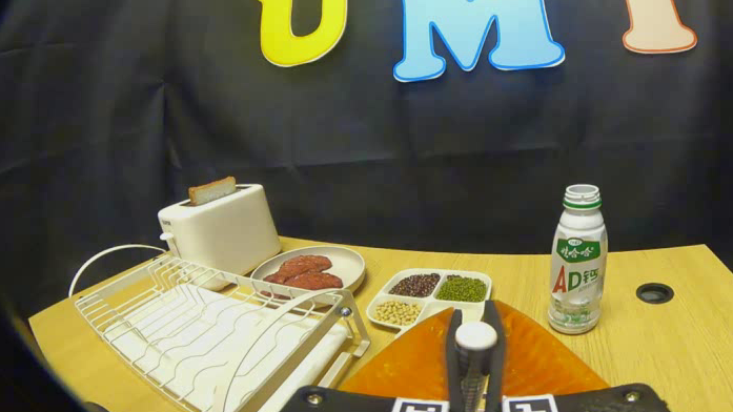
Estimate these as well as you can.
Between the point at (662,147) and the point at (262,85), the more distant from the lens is the point at (262,85).
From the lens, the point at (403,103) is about 0.646 meters away.
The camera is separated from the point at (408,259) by 0.608 meters.
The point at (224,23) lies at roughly 0.792 meters from the camera.
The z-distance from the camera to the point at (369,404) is 0.073 meters.
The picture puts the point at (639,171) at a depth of 0.484 meters.
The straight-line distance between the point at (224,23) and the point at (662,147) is 1.131 meters.
